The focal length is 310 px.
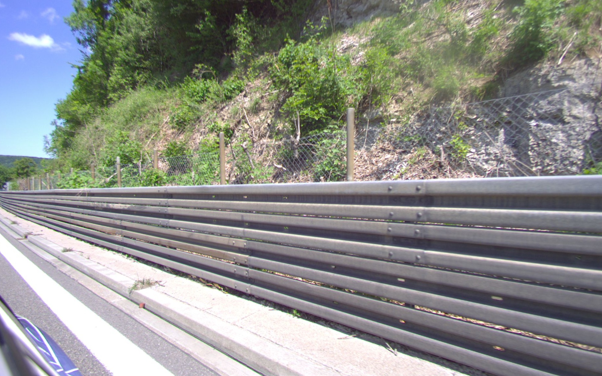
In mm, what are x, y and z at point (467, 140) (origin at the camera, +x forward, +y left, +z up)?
(5169, -2721, 755)

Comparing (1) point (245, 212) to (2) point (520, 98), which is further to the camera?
(2) point (520, 98)

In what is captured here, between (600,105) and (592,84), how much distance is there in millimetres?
290

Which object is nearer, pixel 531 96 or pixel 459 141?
pixel 531 96

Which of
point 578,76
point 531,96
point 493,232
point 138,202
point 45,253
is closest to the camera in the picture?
point 493,232

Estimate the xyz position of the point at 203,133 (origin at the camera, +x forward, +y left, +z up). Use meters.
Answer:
(10.82, 3.38, 1.83)

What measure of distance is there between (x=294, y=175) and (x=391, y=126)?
2.28 metres

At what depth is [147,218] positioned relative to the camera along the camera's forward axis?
5389mm

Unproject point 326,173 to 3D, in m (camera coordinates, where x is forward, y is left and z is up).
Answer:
(6.08, -0.50, 0.27)

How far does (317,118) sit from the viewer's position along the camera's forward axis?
235 inches

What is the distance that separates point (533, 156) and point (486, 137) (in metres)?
0.72

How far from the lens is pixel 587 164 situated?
4080 millimetres

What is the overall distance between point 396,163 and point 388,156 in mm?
341

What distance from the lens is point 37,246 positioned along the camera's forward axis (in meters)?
8.48

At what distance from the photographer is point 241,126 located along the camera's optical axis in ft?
31.9

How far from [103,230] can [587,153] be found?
340 inches

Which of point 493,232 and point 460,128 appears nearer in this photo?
point 493,232

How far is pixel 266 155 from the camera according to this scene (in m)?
8.01

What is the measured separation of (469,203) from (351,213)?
900 mm

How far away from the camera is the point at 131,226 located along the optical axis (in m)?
5.85

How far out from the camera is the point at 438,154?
5.52m

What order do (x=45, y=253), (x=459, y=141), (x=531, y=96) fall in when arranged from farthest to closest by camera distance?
(x=45, y=253), (x=459, y=141), (x=531, y=96)

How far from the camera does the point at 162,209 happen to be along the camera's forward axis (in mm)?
4984
